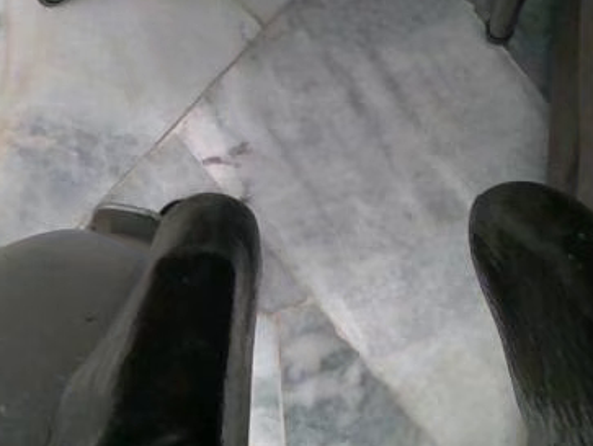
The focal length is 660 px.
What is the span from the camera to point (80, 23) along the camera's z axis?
2.035ft

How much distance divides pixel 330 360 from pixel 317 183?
7.02 inches

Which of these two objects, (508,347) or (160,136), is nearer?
(508,347)

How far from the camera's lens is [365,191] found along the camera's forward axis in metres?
0.658

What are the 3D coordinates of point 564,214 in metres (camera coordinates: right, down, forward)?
(0.034, -0.001, 0.085)

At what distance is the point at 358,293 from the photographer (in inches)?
26.39

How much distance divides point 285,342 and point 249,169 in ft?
0.584

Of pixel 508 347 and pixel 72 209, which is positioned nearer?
pixel 508 347

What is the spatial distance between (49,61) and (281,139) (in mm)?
237

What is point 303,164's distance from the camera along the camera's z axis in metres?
0.653

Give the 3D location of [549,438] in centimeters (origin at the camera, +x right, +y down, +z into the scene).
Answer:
(2.9, 2.5, 7.9)

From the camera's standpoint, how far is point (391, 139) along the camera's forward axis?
0.653 m

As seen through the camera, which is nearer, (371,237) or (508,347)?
(508,347)

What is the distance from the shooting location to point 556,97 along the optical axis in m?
0.585

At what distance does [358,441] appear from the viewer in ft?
2.254

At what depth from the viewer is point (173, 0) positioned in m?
0.626

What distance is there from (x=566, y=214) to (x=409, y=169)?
58.0 cm

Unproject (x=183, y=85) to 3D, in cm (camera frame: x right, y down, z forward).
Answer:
(-11.1, -13.4, 63.6)

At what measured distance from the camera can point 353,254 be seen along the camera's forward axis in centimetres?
66.5

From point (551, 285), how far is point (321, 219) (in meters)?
0.583

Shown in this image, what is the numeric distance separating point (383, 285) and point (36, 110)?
0.381 metres
